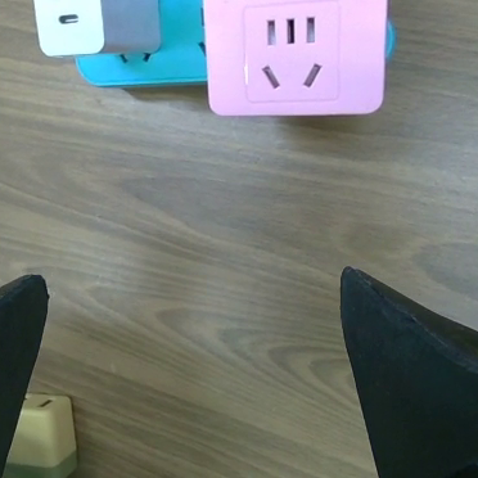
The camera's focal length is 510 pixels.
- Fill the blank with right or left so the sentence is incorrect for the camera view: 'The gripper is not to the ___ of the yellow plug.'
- right
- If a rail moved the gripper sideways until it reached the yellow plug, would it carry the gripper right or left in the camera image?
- left
